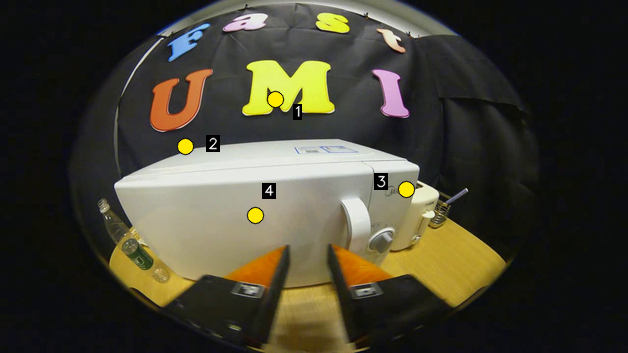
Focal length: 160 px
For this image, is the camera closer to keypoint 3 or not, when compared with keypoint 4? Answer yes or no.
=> no
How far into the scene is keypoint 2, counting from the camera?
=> 17.2 in
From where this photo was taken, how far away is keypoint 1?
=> 19.8 in
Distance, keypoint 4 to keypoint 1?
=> 21.0 in
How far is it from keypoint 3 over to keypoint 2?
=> 26.2 in
